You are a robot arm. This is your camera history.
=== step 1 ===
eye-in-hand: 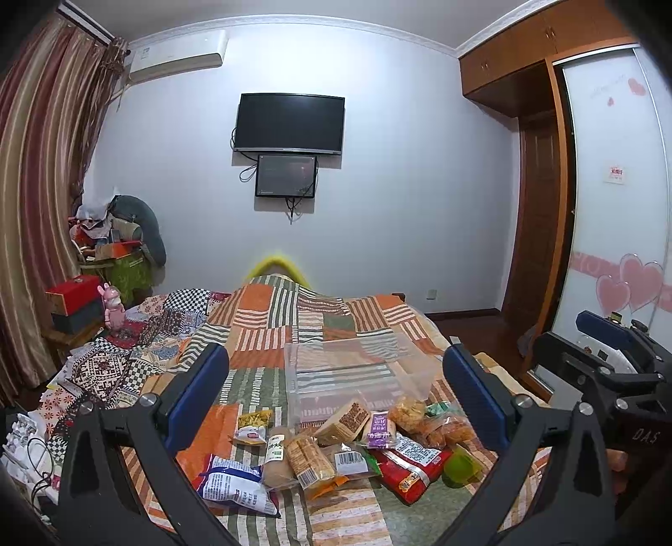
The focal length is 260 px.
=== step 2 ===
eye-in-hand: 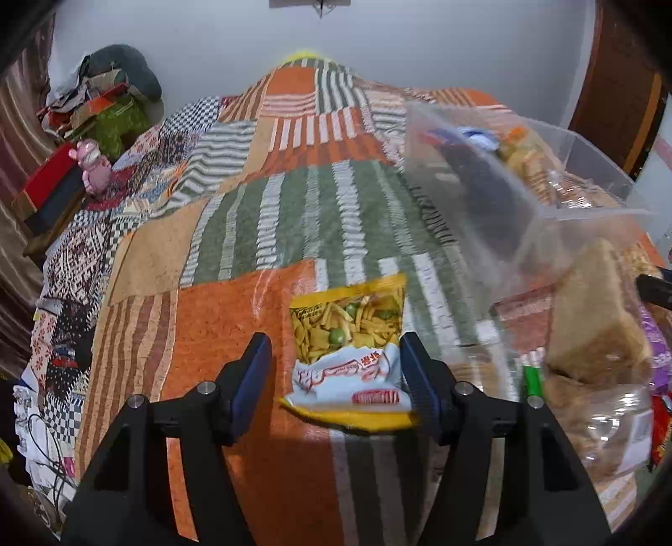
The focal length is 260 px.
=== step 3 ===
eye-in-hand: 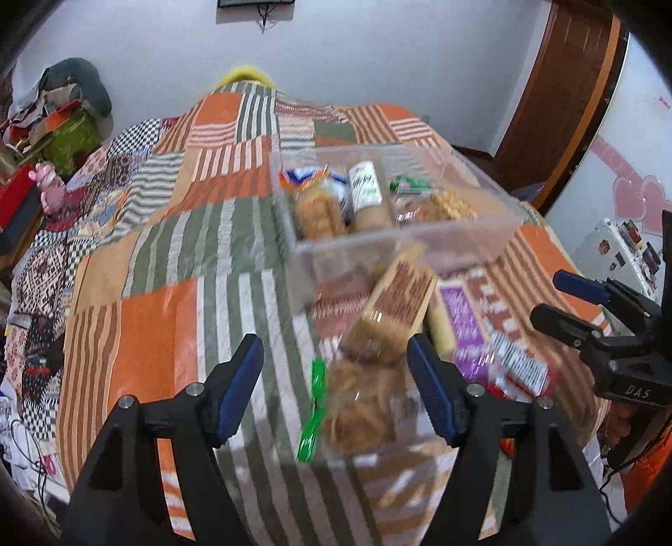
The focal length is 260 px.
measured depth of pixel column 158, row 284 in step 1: 5 ft
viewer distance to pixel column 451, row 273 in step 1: 7 ft
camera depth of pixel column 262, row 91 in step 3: 2 ft
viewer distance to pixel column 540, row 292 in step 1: 5 ft
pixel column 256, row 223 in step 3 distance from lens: 1 ft
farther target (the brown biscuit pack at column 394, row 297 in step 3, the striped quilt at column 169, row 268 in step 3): the striped quilt
